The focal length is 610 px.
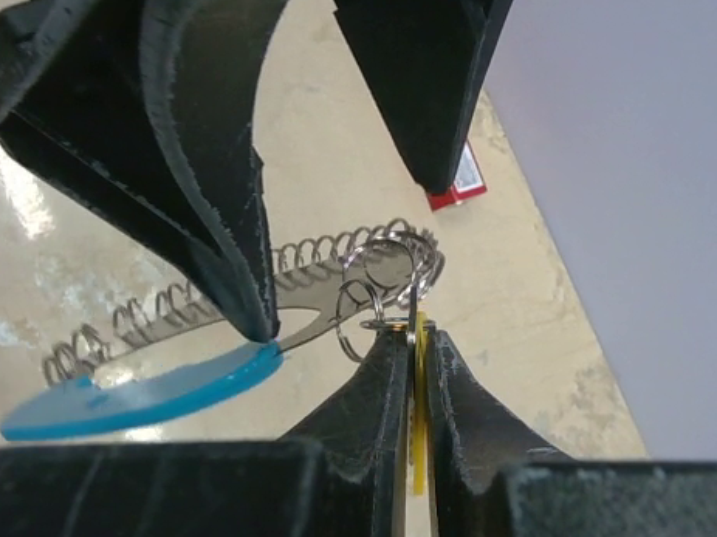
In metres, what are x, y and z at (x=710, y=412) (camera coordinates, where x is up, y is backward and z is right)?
(-0.168, -0.665, 0.407)

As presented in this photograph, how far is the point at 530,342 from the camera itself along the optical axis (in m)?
0.695

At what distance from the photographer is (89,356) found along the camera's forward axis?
18.83 inches

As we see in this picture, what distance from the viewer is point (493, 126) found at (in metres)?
0.735

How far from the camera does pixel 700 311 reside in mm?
628

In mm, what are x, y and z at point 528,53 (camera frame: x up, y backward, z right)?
(246, -677, 195)

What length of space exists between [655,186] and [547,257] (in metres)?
0.162

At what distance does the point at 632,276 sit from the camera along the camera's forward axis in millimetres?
679

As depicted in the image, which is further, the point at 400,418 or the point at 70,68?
the point at 70,68

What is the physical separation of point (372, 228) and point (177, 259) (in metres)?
0.470

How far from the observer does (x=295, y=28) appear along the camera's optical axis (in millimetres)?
626

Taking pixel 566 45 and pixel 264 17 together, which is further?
pixel 566 45

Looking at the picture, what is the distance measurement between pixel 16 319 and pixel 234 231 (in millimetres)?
403

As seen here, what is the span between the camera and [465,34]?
0.536ft

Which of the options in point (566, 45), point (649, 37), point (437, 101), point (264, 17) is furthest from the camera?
point (566, 45)

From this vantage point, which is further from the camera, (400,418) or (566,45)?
(566,45)

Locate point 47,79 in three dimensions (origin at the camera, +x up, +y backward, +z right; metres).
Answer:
(0.034, -0.113, -0.055)

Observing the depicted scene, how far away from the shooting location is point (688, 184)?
588 millimetres

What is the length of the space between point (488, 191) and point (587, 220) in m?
0.123

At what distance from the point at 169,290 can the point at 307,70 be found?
0.264 metres

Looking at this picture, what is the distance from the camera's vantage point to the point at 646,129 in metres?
0.601

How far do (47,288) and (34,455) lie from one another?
1.599 feet

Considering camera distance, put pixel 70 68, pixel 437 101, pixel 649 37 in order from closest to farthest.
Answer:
pixel 70 68 → pixel 437 101 → pixel 649 37
